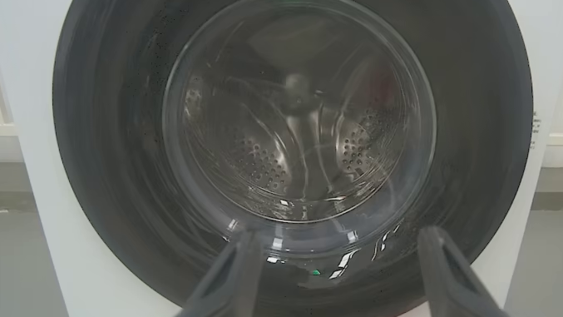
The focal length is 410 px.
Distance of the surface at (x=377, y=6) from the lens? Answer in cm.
40.7 centimeters
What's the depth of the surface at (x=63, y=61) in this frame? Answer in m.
0.430 meters
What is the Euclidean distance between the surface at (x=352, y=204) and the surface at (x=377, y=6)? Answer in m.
0.244 meters
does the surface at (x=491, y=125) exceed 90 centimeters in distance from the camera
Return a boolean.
false
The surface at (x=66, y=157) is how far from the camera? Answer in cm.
46.2 centimeters
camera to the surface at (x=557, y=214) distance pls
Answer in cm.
134.1 centimeters
